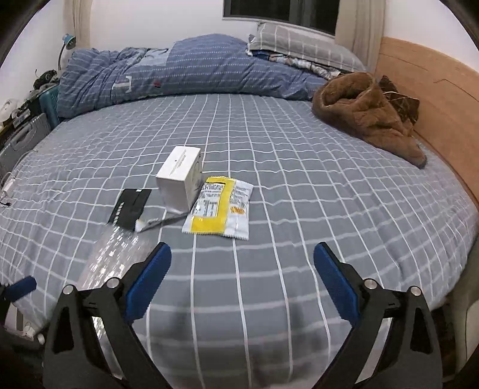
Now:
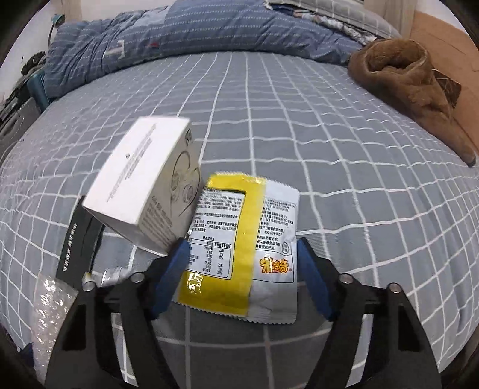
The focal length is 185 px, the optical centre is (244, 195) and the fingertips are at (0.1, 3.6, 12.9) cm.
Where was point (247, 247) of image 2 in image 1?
[225, 203]
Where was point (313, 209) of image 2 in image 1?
[260, 193]
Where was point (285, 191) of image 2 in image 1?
[245, 184]
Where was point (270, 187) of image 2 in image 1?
[237, 182]
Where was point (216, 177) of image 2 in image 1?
[210, 178]
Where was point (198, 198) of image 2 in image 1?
[202, 186]
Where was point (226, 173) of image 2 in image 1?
[215, 176]
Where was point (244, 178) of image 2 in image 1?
[224, 178]
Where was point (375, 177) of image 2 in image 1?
[305, 178]
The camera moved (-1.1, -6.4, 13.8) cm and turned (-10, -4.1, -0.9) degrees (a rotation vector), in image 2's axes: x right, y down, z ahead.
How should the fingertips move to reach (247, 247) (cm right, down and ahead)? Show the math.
Same point in image 1: (225, 203)
Lens distortion: small
Corrected for the turn = (225, 203) rotated by (10, 4.1, 0.9) degrees = (238, 170)
Shift in y = 170 - 247 = -77 px
Pixels from centre = 170 - 195 = -25 px
Depth = (focal length · move down - pixels from centre · move ahead) / shift = (185 · (-6.4) - (-25) · 13.8) / (-77) = (-1184 - (-345)) / (-77) = -839 / (-77) = 10.9 cm
Right of the camera ≈ 0.2 cm
Down from the camera ≈ 3.2 cm
Offset = (right, down, depth) - fingertips = (0.2, 3.2, 10.9) - (0.1, 3.6, 12.9) = (0.1, -0.4, -2.0) cm
Is that point where the fingertips would close? maybe
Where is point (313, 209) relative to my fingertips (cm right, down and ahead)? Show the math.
Same point in image 1: (260, 193)
Lens distortion: small
Corrected for the turn = (260, 193) rotated by (10, 4.1, 0.9) degrees = (274, 161)
Shift in y = 161 - 209 = -48 px
Pixels from centre = 161 - 195 = -34 px
Depth = (focal length · move down - pixels from centre · move ahead) / shift = (185 · (-6.4) - (-34) · 13.8) / (-48) = (-1184 - (-469.2)) / (-48) = -714.8 / (-48) = 14.9 cm
Right of the camera ≈ 5.9 cm
Down from the camera ≈ 1.2 cm
Offset = (right, down, depth) - fingertips = (5.9, 1.2, 14.9) - (0.1, 3.6, 12.9) = (5.8, -2.4, 2.0) cm
Is that point where the fingertips would close? no
